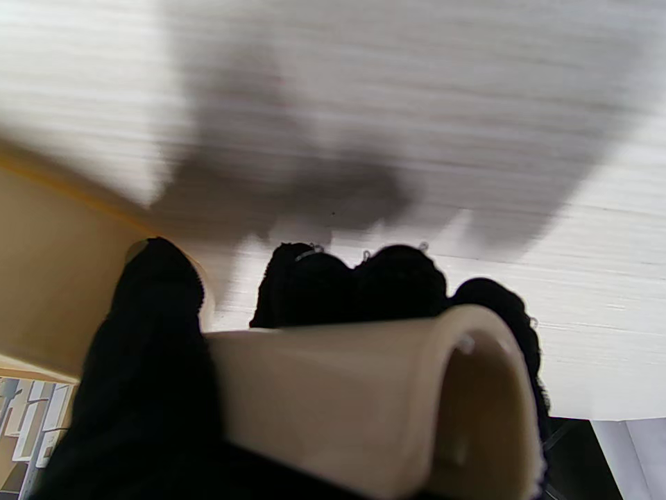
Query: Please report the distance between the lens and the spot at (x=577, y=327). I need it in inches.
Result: 7 in
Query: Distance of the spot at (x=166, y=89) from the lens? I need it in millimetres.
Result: 80 mm
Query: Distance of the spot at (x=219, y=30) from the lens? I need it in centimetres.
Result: 7 cm
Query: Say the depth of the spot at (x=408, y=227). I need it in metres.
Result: 0.12 m
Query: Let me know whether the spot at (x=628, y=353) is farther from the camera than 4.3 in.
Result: yep
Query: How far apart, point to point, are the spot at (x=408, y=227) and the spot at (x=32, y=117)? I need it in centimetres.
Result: 10 cm
